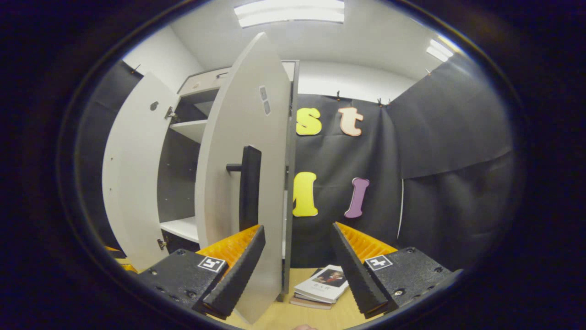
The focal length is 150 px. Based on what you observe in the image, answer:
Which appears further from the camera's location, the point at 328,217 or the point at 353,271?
the point at 328,217

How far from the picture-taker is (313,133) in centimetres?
96.7

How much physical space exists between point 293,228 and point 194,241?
58.2 cm

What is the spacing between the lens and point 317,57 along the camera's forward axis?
113.8cm

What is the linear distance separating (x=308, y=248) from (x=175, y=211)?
2.634 feet

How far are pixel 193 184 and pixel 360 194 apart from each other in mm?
966

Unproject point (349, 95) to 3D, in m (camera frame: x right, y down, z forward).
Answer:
(0.475, -0.712, 1.050)

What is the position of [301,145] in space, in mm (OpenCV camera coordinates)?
(49, -173, 941)

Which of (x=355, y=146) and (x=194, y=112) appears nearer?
(x=194, y=112)

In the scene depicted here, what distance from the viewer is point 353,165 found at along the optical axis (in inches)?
34.31

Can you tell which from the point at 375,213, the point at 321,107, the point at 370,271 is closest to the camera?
the point at 370,271

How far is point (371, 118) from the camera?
94.2 cm

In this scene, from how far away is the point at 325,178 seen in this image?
2.857ft

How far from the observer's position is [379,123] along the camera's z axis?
91.8 cm

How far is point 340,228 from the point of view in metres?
0.131

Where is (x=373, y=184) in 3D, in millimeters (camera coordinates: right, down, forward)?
(507, 112, 839)

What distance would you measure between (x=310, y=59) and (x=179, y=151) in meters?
1.578

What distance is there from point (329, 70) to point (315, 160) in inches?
43.25

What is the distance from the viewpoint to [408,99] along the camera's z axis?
68.5 centimetres

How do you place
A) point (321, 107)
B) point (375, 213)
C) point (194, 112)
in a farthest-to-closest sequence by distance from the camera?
1. point (321, 107)
2. point (375, 213)
3. point (194, 112)

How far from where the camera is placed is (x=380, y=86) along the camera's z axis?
3.447 feet

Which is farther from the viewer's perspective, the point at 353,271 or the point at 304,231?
the point at 304,231

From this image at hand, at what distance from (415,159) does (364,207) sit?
1.558ft
